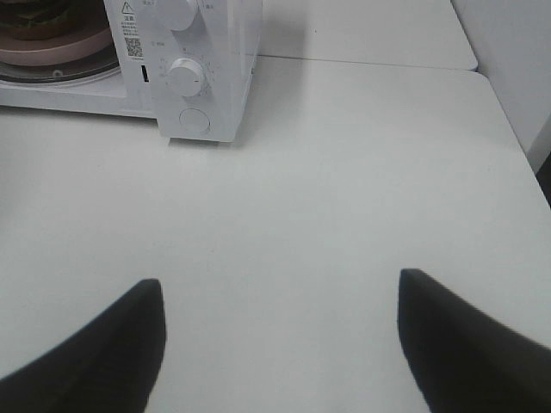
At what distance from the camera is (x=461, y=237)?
45.3 cm

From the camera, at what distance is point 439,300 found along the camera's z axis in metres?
0.098

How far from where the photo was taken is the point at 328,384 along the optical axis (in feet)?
1.139

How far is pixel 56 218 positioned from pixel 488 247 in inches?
17.69

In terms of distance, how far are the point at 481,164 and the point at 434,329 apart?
48.7 cm

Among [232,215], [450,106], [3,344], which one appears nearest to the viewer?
[3,344]

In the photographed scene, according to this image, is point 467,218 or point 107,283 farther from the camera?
point 467,218

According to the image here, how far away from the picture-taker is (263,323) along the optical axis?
1.251ft

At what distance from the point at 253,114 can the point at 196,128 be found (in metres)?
0.105

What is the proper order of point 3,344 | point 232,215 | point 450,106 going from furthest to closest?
1. point 450,106
2. point 232,215
3. point 3,344

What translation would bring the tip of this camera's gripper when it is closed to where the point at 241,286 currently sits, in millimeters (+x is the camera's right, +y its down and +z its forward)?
(-33, 58, 286)

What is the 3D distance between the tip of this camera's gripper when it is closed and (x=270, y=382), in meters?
0.258

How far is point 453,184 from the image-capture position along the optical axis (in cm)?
50.6

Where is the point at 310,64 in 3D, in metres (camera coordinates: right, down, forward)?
(0.054, -0.201, 0.683)

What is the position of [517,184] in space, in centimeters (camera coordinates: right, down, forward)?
(28.3, -0.8, 50.9)

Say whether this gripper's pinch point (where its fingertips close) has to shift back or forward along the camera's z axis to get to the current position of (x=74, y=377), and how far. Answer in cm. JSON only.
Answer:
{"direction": "back", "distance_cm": 4.8}

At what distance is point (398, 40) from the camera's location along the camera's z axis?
741 millimetres

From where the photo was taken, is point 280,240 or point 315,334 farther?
point 280,240

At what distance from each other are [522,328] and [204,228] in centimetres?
31.2

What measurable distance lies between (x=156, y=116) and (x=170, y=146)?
1.92 inches

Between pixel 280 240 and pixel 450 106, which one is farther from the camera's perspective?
pixel 450 106

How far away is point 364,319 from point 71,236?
30.1cm

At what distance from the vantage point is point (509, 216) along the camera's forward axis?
0.475 m

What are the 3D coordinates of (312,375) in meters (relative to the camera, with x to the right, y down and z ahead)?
(0.030, 0.150, 0.352)

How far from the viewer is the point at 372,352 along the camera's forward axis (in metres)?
0.366

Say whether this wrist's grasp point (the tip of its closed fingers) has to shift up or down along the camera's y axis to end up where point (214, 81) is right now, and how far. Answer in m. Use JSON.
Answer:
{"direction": "up", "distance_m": 0.149}

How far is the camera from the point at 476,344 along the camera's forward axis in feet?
0.265
